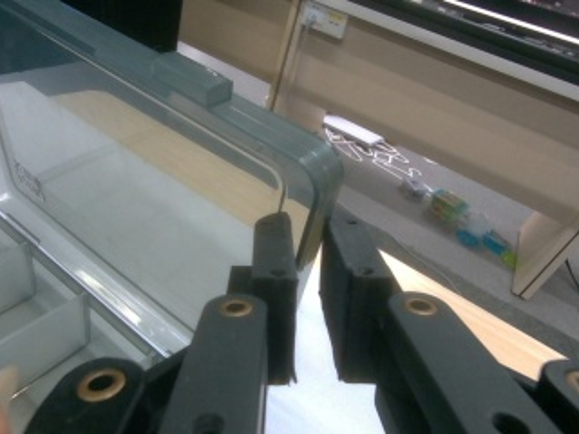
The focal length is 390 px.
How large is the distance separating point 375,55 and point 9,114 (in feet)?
4.441

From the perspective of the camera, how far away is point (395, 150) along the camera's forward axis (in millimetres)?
2257

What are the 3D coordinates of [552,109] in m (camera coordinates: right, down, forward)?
(0.782, -0.321, 1.204)

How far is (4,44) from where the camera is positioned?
168 mm

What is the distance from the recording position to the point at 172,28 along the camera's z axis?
1.166 meters

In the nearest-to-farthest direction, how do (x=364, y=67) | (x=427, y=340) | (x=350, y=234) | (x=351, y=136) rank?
(x=427, y=340), (x=350, y=234), (x=364, y=67), (x=351, y=136)

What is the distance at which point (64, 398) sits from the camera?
0.166ft

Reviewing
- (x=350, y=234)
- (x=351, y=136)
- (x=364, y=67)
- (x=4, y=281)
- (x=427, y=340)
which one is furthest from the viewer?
(x=351, y=136)

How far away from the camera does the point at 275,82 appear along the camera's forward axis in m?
1.589

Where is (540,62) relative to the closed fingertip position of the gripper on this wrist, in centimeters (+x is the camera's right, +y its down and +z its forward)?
(48.6, -31.0, 67.7)

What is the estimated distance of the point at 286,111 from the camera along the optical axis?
1.706 meters

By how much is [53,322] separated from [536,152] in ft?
4.718

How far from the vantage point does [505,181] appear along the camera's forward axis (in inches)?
53.84

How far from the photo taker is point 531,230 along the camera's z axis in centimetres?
170.4

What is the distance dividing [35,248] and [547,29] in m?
1.773

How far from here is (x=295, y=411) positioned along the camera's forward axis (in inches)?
8.44

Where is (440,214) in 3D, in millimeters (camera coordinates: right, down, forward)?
(665, -12, 1773)

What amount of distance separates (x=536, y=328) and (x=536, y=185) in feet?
1.576

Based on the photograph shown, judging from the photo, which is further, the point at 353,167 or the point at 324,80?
the point at 353,167

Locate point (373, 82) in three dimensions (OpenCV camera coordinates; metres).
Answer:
(0.298, -0.482, 1.420)

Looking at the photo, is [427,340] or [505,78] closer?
[427,340]

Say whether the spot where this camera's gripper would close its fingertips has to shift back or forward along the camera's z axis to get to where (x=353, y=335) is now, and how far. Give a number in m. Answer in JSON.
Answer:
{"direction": "back", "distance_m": 0.033}

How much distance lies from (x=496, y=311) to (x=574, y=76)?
859 mm

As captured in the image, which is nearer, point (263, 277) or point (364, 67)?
point (263, 277)

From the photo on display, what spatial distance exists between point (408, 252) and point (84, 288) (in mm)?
1431

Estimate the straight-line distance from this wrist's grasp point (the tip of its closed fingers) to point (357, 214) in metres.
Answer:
1.538

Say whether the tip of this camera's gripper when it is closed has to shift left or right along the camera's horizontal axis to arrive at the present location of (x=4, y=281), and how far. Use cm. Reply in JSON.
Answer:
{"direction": "left", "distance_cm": 15.1}
